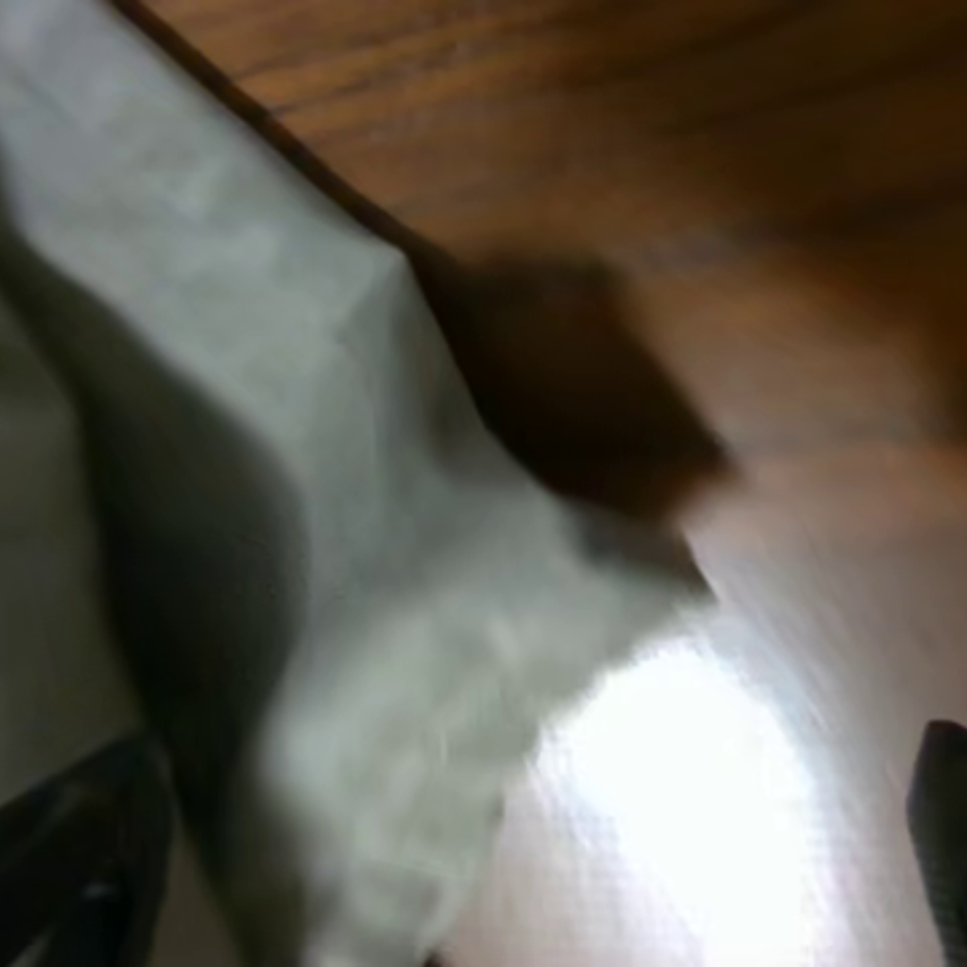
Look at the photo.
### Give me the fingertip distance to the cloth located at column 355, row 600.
The gap from the gripper tips to the cloth located at column 355, row 600 is around 6.6 cm.

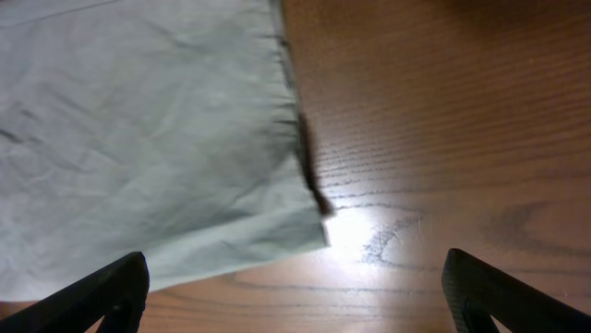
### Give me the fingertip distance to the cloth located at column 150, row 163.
The gap from the gripper tips to the cloth located at column 150, row 163 is around 21.6 cm.

